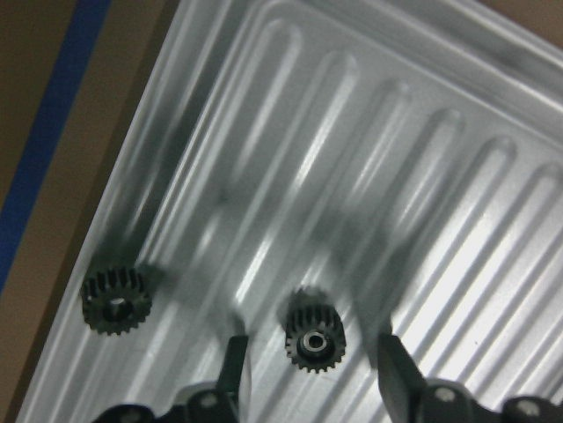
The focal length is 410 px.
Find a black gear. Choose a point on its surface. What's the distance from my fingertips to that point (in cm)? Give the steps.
Where the fingertips would meet: pixel (313, 359), depth: about 16.0 cm
Black gear: pixel (116, 300), depth: about 13.8 cm
Ahead = object depth - fingertip depth = 13.8 - 16.0 = -2.2 cm
Right of the fingertips: about -6.8 cm
Down from the fingertips: about -2.8 cm
Distance = sqrt(ahead^2 + right^2 + down^2) = sqrt((-2.2)^2 + (-6.8)^2 + (-2.8)^2) = 7.7 cm
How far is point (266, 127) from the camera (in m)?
0.137
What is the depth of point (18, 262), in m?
0.152
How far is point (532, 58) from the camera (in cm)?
13.0
